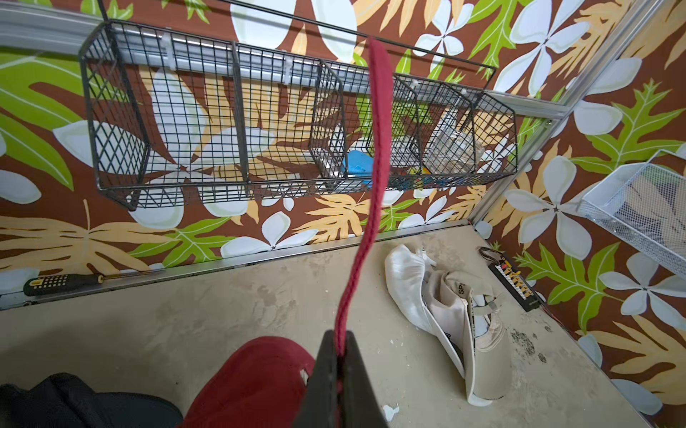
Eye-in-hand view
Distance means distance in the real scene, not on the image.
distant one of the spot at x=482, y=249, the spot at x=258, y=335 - The spot at x=482, y=249
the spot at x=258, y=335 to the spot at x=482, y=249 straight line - 0.684 m
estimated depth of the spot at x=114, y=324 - 0.400 m
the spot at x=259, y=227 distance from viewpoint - 0.533 m
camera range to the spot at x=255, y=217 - 0.509 m
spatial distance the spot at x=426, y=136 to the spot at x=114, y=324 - 0.665 m
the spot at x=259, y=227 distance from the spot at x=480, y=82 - 0.541 m
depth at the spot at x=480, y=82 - 0.485 m
